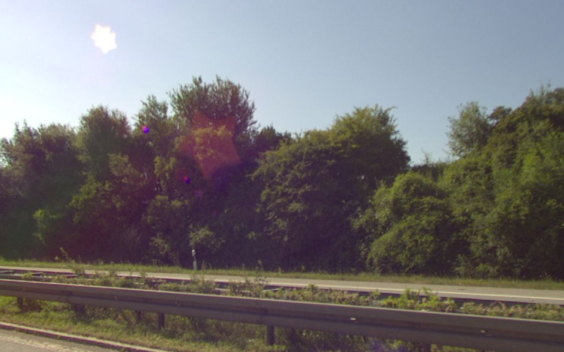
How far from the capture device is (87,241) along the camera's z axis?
37420 millimetres

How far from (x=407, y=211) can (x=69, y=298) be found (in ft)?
54.1

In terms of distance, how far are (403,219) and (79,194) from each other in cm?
2195

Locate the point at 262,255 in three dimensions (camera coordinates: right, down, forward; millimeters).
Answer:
(-991, 3718, 28122)

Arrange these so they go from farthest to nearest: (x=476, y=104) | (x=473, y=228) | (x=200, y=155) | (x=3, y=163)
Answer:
(x=3, y=163) > (x=200, y=155) > (x=476, y=104) > (x=473, y=228)

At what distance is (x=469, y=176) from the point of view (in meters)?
22.4

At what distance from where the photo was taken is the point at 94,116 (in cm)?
3899

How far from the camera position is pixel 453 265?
70.2 feet

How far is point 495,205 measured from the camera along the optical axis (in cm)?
2032

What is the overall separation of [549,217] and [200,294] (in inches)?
602

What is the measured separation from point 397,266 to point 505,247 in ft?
13.5

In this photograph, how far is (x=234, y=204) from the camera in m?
29.9

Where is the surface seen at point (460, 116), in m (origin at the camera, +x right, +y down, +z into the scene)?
(7.72, -2.49, 26.84)

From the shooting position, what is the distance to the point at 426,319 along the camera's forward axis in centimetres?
563

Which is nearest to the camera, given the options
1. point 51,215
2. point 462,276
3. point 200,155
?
point 462,276

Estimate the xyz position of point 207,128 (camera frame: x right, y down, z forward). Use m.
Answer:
(-4.08, -2.51, 32.02)

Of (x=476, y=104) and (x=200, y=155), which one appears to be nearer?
(x=476, y=104)

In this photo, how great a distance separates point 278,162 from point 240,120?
8049mm

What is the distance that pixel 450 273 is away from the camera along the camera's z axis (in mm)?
21582

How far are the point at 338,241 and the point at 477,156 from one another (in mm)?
6365

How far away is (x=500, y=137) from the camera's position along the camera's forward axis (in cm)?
2408

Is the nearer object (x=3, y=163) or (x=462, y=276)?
(x=462, y=276)

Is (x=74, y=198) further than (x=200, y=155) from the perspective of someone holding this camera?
Yes
